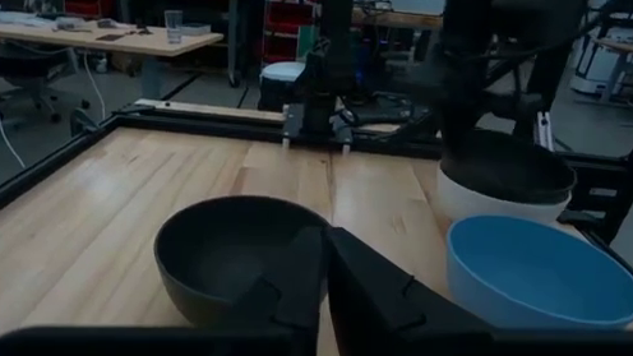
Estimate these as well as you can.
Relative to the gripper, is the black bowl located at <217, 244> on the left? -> Yep
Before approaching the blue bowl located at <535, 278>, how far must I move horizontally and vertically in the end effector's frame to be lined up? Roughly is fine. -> 229 mm right and 176 mm down
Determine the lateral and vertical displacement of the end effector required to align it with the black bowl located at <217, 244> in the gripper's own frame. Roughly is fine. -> 82 mm left and 136 mm down
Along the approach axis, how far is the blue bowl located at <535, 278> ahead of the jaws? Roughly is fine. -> About 251 mm
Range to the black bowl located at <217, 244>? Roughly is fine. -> About 391 mm
